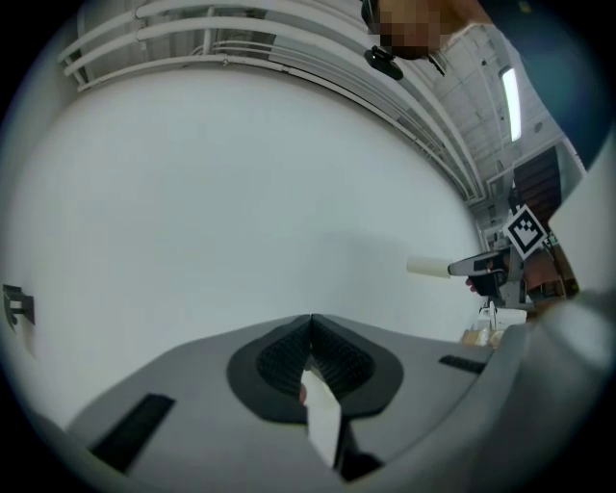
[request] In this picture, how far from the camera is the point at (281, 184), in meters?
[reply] 0.392 m.
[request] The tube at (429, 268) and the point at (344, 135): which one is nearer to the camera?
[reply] The tube at (429, 268).
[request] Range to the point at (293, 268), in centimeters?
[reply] 34.3 cm.
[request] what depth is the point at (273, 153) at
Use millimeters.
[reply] 412 mm.
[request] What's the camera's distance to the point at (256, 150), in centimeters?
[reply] 39.1 cm.
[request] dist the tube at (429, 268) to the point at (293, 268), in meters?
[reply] 0.314 m.
